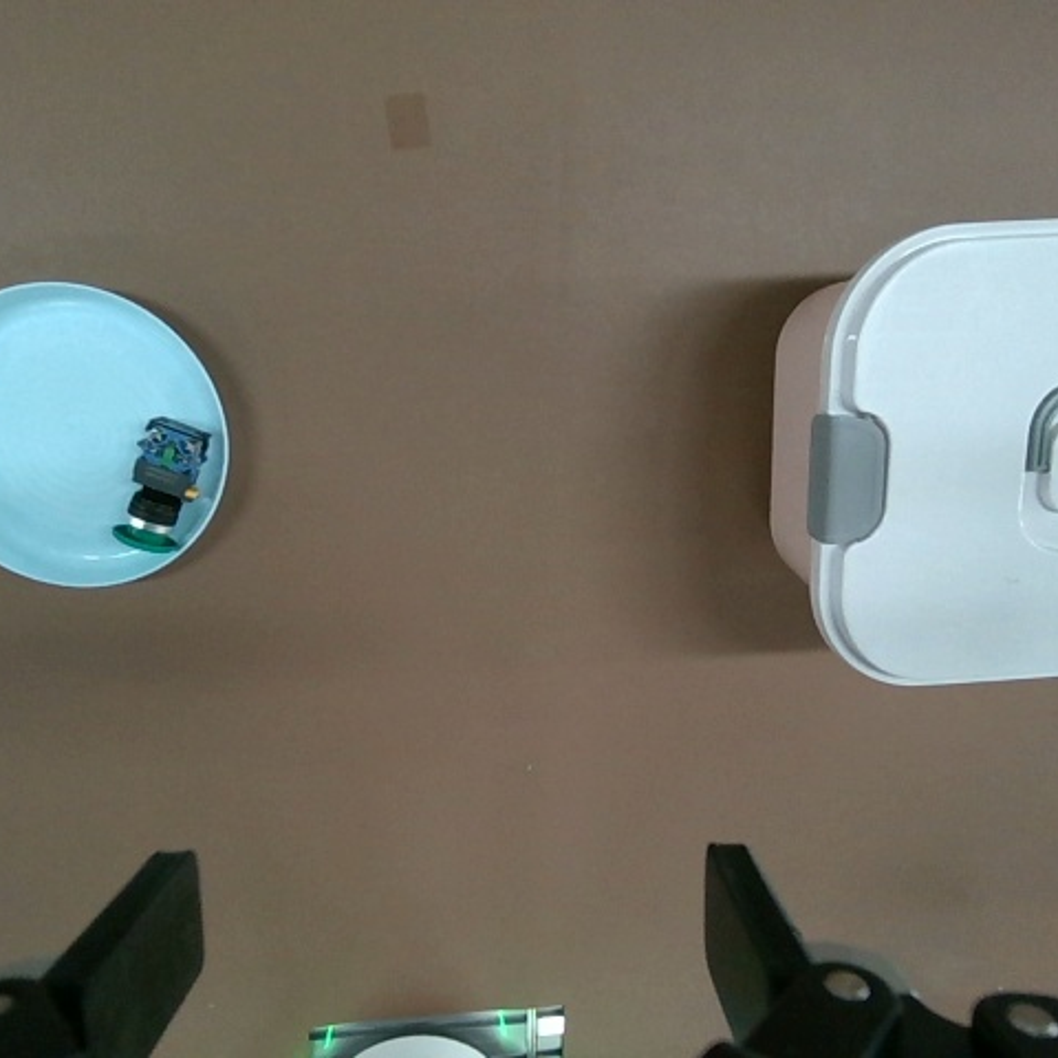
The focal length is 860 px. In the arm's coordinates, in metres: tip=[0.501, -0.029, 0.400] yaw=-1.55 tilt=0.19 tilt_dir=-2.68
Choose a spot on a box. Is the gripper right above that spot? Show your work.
Box: at (990, 441)
Where the gripper would land: (442, 473)
Offset right in the image ~ 0.272 m
Offset up in the image ~ 0.034 m
Image right, in the arm's axes = (cos(yaw), sin(yaw)) = (cos(-1.55), sin(-1.55)) = (0.021, -1.000)
Image up, in the arm's axes = (-sin(yaw), cos(yaw)) = (1.000, 0.021)
Move = offset right * image right + offset up * image up = 0.272 * (0.021, -1.000) + 0.034 * (1.000, 0.021) = (0.040, -0.271) m
New position = tip + move = (0.501, -0.029) + (0.040, -0.271) = (0.541, -0.300) m
Length of the move = sqrt(0.040**2 + (-0.271)**2) = 0.274 m
Lined up (within 0.02 m)? 0.274 >= 0.02, so no
